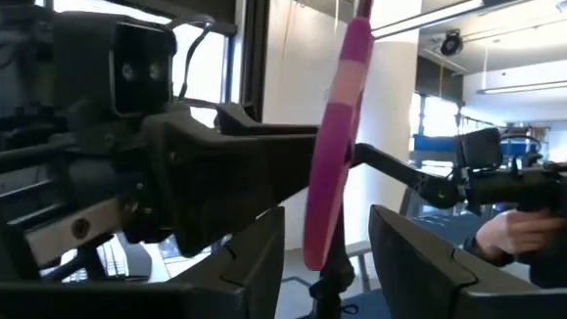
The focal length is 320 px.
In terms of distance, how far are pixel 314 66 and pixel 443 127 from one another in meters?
2.30

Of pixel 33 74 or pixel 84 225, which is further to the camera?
pixel 33 74

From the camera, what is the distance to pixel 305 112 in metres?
3.38

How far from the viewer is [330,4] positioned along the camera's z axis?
3.27 m

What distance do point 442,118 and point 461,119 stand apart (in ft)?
1.30

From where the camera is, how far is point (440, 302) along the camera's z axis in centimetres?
6.2

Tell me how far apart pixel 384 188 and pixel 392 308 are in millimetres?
2951

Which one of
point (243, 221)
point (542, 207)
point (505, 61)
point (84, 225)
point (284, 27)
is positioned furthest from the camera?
point (505, 61)

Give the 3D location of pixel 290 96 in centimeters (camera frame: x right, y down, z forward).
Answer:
(7.2, -64.7, 325.2)

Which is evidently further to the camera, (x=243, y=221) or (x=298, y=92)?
(x=298, y=92)

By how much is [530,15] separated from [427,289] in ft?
15.06

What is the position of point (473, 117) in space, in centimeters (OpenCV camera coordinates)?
(273.2, -60.0, 446.1)

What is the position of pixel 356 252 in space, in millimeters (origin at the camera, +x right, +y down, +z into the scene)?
(354, 450, 1514)

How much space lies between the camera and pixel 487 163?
15.95 inches

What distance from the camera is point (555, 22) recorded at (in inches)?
133.93

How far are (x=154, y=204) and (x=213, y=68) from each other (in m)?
3.29

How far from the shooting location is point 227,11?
290.3 cm

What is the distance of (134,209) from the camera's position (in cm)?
13.6

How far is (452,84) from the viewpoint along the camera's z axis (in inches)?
175.83

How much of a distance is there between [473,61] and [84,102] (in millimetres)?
5123

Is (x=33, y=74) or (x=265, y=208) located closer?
(x=265, y=208)

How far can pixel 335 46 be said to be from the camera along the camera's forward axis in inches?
136.17

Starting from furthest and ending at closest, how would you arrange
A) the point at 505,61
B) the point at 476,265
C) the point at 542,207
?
the point at 505,61, the point at 542,207, the point at 476,265
